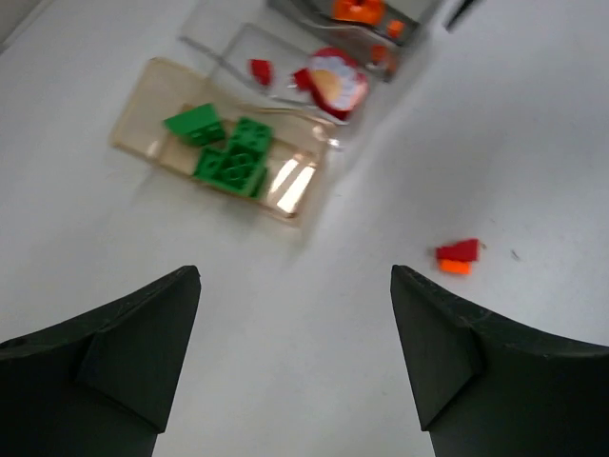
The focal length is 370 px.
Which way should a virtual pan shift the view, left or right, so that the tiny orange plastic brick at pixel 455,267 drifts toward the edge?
Left.
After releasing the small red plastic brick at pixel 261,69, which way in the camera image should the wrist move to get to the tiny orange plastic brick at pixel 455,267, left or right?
Right.
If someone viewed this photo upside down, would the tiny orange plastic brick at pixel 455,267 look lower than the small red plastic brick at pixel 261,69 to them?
No.
